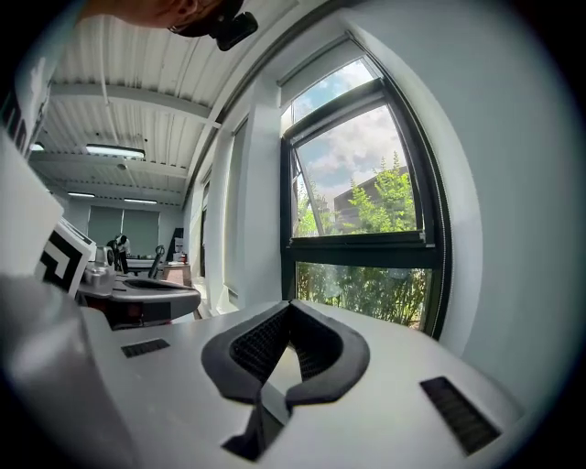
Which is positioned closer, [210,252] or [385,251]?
[385,251]

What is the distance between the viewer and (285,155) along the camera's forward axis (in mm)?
865

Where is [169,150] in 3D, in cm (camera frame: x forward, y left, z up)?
(198.2, 234.2, 159.2)

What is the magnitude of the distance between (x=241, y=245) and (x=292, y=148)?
0.748 m

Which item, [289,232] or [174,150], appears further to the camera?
[174,150]

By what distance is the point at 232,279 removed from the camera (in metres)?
1.210

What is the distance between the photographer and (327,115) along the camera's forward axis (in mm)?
662

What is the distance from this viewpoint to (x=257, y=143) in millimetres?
737

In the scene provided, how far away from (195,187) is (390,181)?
10.984 feet

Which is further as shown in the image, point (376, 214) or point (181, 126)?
point (181, 126)

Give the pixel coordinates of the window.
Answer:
(362, 241)

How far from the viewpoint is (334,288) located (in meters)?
0.748

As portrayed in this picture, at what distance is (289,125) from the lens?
3.296 feet

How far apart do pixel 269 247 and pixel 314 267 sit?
0.311 meters

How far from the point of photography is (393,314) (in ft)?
1.707

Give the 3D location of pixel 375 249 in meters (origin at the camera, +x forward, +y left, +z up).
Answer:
(0.487, -0.331, -0.067)

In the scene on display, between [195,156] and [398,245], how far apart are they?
2.989m

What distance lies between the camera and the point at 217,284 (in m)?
1.338
